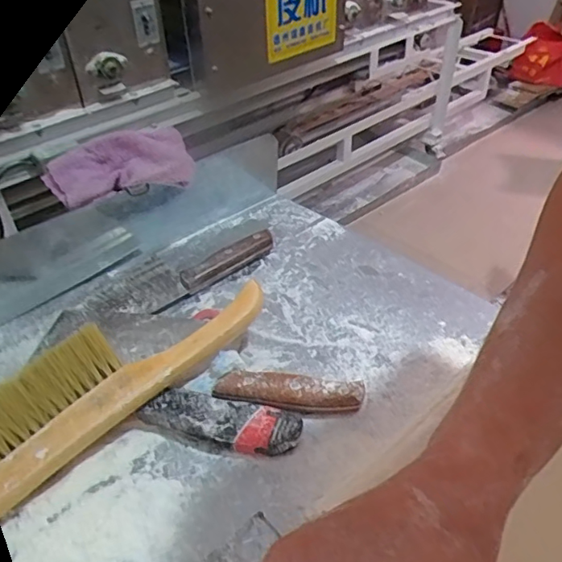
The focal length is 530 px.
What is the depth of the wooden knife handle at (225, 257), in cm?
59.1
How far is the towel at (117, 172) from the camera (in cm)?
57.2
